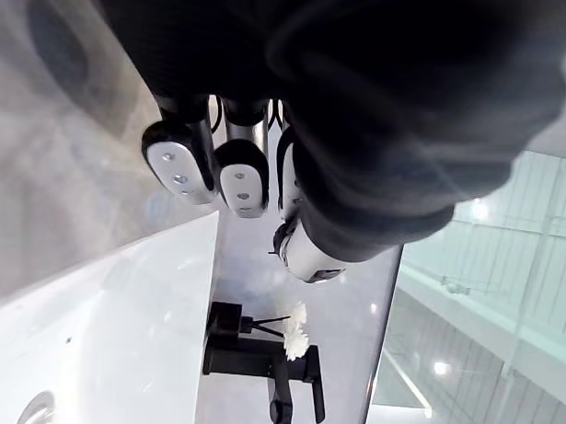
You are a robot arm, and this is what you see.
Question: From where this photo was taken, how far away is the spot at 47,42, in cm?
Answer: 8.0

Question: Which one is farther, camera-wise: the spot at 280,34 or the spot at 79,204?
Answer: spot at 79,204

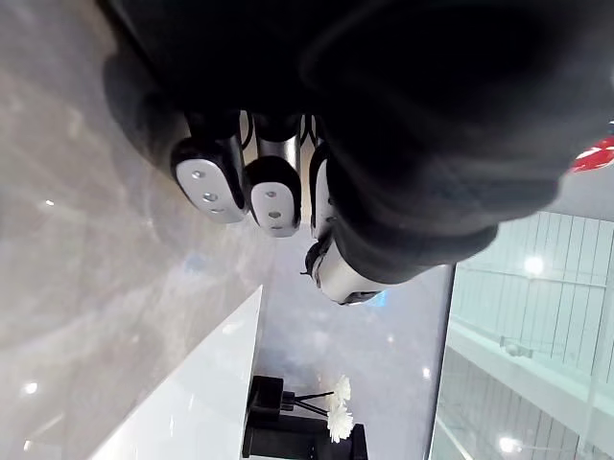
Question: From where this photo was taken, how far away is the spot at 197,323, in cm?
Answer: 15.1

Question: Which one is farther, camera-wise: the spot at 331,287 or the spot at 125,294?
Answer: spot at 331,287

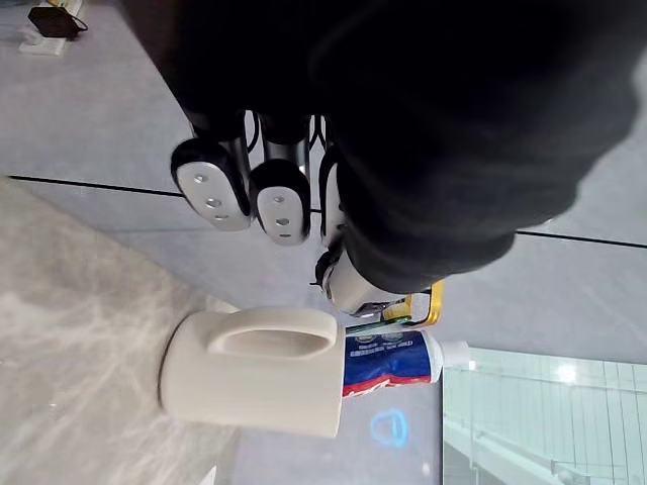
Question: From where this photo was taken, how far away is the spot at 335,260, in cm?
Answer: 11.5

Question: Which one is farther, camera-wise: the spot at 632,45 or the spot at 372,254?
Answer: spot at 372,254

